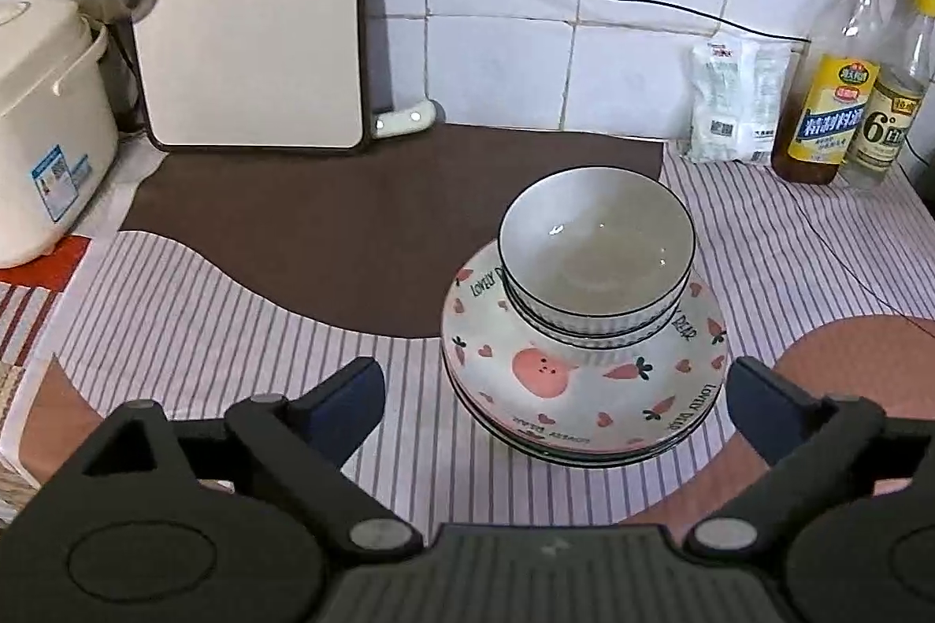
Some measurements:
To sit at the horizontal centre of the frame, the pink-patterned plate seen at column 610, row 403 should move left.
The vertical direction in the picture that takes the oil bottle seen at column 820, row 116 to the pink-patterned plate seen at column 610, row 403 is down.
the oil bottle is the destination; in depth from the camera, the pink-patterned plate seen at column 610, row 403 goes farther
